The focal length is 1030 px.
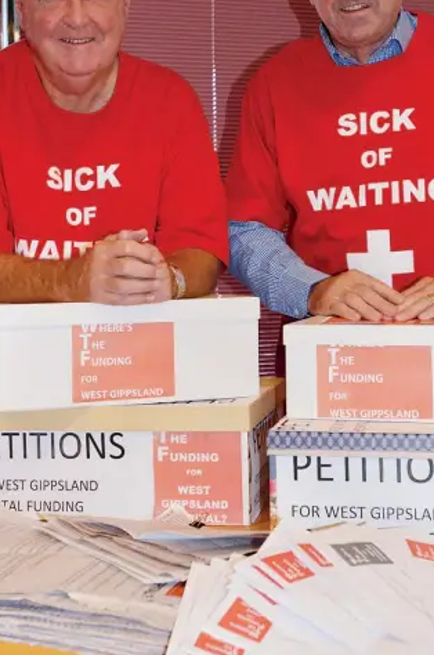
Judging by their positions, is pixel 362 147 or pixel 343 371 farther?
pixel 362 147

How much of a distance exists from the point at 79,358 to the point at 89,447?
0.12m

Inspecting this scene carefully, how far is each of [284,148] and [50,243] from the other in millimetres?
486

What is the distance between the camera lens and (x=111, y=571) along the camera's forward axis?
3.57ft

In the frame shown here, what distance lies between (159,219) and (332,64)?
1.54 ft

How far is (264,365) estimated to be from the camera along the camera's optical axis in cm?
331

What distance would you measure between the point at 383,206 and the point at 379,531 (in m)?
0.82

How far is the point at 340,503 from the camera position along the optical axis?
1248 millimetres

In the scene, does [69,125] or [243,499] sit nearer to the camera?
[243,499]

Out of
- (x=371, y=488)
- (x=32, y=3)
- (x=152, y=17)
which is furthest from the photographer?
(x=152, y=17)

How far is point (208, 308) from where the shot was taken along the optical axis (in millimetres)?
1352

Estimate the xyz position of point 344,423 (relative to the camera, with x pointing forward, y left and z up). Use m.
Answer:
(1.27, -0.16, -0.12)

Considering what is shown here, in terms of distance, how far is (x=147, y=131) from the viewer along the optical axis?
5.72 ft

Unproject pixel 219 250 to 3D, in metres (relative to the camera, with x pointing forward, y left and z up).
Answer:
(1.71, 0.00, 0.13)

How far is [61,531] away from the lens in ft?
3.92

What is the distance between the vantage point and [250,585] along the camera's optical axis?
0.97 metres

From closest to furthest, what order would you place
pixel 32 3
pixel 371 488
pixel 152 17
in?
pixel 371 488 → pixel 32 3 → pixel 152 17

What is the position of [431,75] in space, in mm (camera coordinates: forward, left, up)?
(1849, -389, 456)

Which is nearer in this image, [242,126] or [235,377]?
[235,377]

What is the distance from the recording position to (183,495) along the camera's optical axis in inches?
52.3

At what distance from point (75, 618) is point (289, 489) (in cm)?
35

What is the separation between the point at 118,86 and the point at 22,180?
0.24m

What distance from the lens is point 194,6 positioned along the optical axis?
3199 mm
